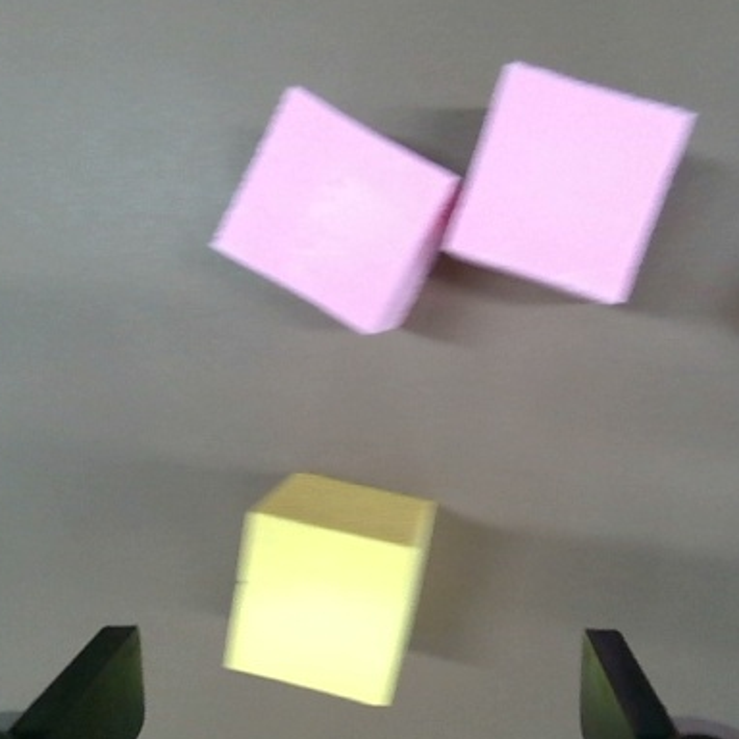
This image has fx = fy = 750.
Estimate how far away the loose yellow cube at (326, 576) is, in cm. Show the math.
Physical size ≈ 8.1 cm
Endpoints: (302, 686), (348, 483)
Size in pixels = √((348 − 302)² + (686 − 483)²) = 208 px
Depth = focal length × physical size ÷ size in pixels = 750 × 8.1 ÷ 208 = 29.2 cm
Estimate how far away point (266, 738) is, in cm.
34.8
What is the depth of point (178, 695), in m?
0.351
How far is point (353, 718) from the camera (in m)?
0.340
